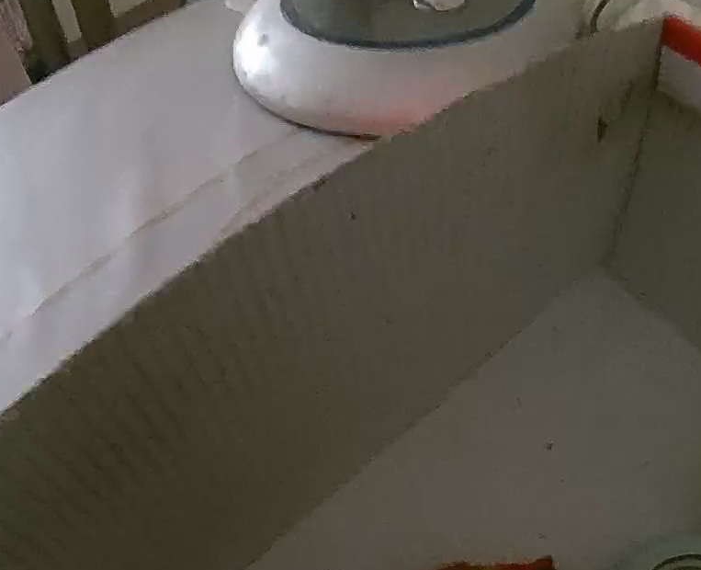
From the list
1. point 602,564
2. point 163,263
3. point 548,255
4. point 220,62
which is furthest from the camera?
point 220,62

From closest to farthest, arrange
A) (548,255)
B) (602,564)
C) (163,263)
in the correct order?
(602,564) < (548,255) < (163,263)

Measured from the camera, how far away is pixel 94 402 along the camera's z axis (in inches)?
4.30

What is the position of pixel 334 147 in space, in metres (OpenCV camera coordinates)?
(-0.007, -0.059, 0.290)

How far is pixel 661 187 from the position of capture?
184 mm

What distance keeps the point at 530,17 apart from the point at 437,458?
0.207 metres

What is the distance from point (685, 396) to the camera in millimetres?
195

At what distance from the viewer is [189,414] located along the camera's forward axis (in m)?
0.128

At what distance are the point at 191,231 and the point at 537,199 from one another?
0.478 ft

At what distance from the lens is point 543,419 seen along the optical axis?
0.645 feet

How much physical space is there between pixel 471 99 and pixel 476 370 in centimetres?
10.0

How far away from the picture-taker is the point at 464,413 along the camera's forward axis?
0.659 ft

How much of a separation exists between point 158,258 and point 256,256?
0.153 metres

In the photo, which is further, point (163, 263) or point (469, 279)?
point (163, 263)

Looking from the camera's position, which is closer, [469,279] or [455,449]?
[469,279]

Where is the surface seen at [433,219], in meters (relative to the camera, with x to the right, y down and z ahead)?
(0.017, -0.014, 0.147)

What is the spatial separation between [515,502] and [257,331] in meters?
0.097

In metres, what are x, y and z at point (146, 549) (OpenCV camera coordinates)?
(-0.047, 0.056, 0.140)

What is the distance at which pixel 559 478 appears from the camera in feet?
0.605

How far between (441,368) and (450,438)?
22 mm

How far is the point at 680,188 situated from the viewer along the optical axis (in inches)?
7.02

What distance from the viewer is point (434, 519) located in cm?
18.1

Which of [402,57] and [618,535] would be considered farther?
[402,57]
